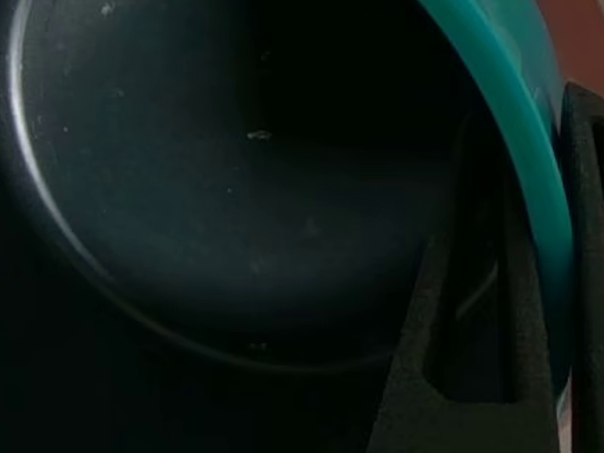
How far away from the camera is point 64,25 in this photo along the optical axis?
0.435 ft

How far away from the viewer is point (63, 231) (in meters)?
0.14

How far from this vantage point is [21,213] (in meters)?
0.14

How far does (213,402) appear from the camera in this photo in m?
0.14

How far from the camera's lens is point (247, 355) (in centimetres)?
14.2

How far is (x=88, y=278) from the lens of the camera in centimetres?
14.3

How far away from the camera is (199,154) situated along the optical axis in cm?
13.8

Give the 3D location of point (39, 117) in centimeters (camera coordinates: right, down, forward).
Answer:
(-3.7, -1.6, 13.7)

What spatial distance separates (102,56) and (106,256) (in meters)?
0.03

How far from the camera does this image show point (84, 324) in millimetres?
140

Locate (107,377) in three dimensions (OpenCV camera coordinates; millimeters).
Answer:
(-27, 21, 137)

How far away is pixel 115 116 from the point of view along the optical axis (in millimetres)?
137

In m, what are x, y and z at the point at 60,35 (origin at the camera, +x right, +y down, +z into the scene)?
(-0.033, -0.027, 0.133)
